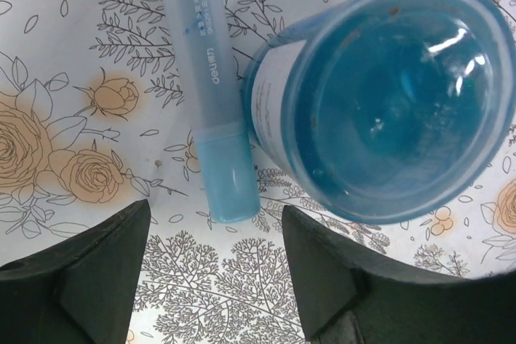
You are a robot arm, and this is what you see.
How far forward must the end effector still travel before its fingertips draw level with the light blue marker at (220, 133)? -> 1.5 centimetres
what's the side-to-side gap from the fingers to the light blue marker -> Right 0.3 centimetres
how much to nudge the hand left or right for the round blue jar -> Right 4.6 centimetres
